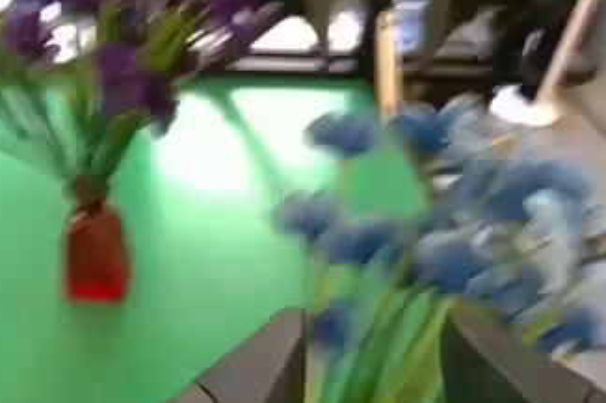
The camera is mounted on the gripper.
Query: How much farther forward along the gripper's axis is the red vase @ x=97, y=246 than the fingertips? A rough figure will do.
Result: About 36 centimeters
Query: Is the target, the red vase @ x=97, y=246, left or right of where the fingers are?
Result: Left
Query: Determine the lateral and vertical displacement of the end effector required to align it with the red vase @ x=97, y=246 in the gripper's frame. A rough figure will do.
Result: 19 centimeters to the left / 12 centimeters down
